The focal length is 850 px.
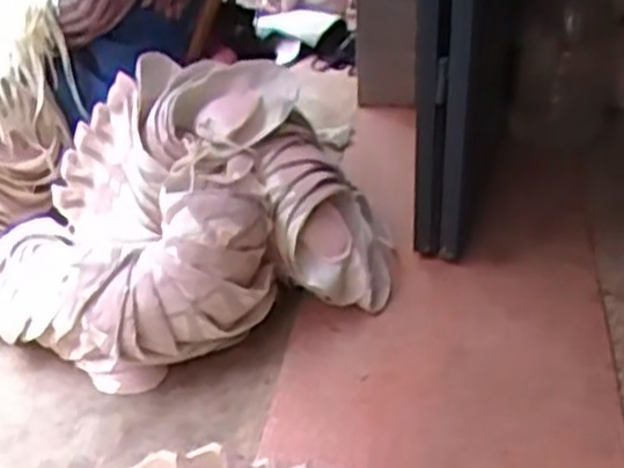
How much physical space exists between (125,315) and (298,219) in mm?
312

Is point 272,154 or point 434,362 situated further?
point 272,154

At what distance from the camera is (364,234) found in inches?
58.18

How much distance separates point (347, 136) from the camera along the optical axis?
2046 mm

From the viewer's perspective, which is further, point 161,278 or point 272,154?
point 272,154

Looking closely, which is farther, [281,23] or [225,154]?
[281,23]

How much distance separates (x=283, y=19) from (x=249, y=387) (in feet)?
5.751

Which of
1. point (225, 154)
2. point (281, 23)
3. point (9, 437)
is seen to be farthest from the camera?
point (281, 23)

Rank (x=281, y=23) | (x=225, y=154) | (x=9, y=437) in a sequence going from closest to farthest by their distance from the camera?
(x=9, y=437) → (x=225, y=154) → (x=281, y=23)

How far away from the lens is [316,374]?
1.322 meters

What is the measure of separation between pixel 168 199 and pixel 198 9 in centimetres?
48.9

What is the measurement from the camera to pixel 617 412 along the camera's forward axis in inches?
48.97

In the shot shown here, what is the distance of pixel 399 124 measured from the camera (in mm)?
2125

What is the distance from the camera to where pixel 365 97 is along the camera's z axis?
229.8 cm

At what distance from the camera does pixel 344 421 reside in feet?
4.059

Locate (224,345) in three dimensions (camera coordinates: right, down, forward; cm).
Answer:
(-14.2, 18.1, 137.3)

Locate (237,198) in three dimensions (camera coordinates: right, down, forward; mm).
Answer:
(-114, -55, 1311)

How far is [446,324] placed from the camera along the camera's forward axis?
1364 millimetres

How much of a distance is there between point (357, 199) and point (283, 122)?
0.195m

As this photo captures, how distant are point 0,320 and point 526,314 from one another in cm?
88.7

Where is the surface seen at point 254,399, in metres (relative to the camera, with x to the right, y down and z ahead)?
(-0.090, 0.258, 1.325)

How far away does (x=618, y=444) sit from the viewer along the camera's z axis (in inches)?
46.94

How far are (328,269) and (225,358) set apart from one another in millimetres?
223
